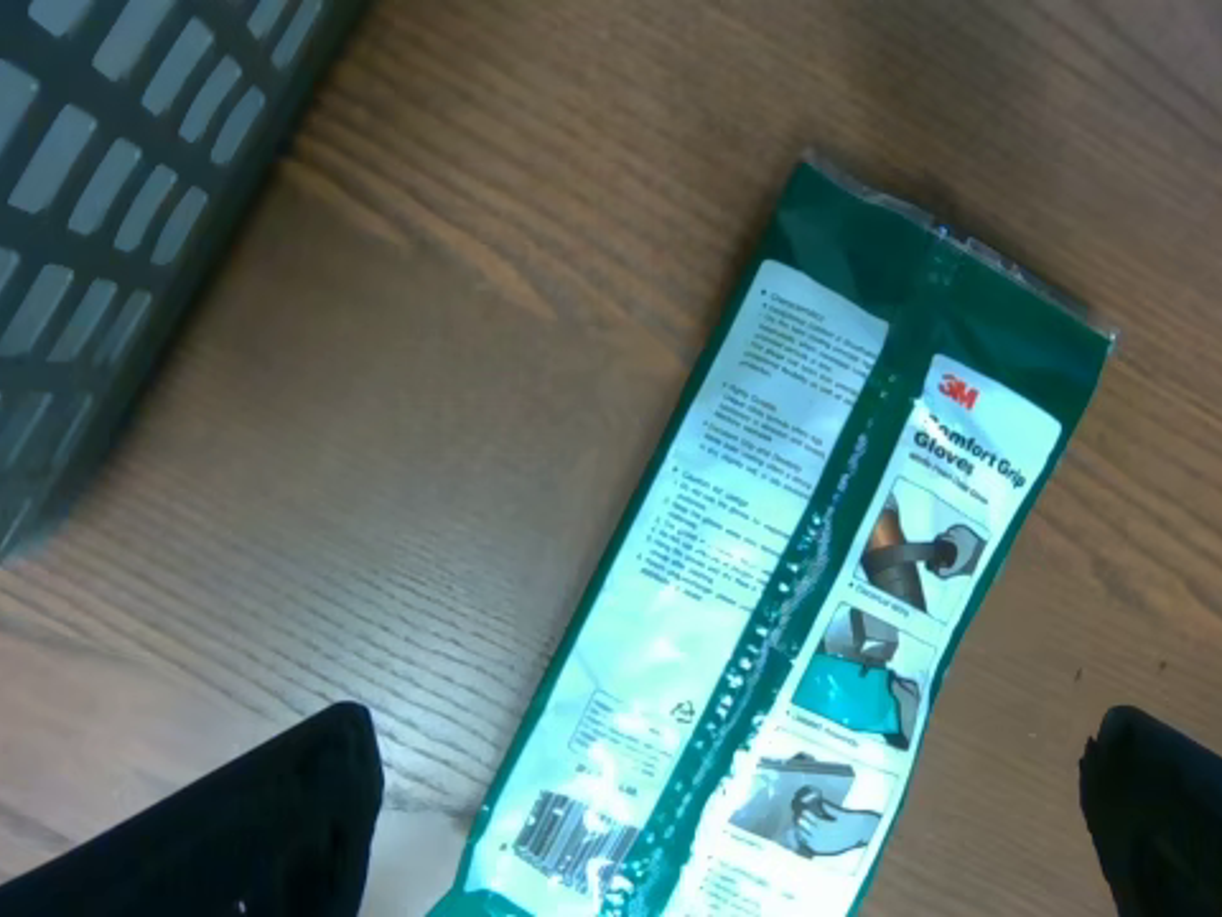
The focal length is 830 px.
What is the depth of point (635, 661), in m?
0.28
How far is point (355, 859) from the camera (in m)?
0.10
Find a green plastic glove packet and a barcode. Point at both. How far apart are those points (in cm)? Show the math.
Green plastic glove packet: pixel (696, 798), depth ≈ 28.1 cm
Barcode: pixel (576, 841), depth ≈ 28.0 cm
Offset across the image ≈ 4.3 cm
Depth offset = 28.1 − 28.0 = 0.1 cm
Straight-line distance = √(offset across the image² + depth offset²) = √(4.3² + 0.1²) = 4.3 cm
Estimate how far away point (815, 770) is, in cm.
28.4
